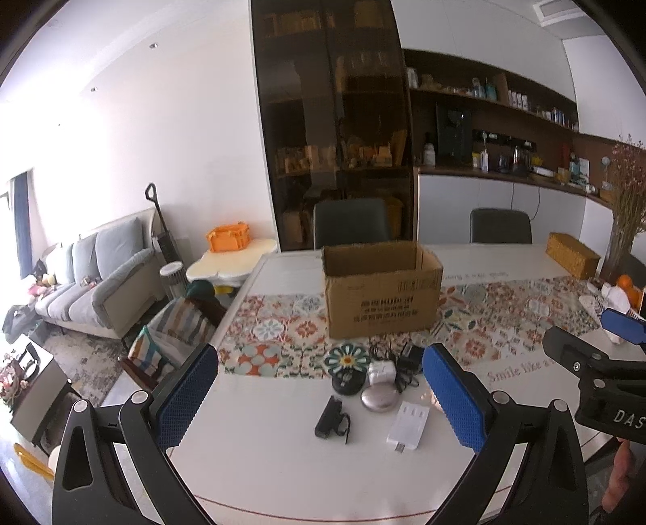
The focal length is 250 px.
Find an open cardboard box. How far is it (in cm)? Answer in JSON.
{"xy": [382, 291], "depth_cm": 45.0}
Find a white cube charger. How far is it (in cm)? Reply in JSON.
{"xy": [380, 372], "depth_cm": 37.7}
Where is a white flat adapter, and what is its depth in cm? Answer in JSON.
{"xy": [407, 424], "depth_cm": 30.8}
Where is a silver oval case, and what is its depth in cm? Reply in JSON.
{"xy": [378, 400], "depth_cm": 34.7}
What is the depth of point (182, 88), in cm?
134.6
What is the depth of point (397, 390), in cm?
36.3
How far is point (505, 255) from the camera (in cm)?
77.4
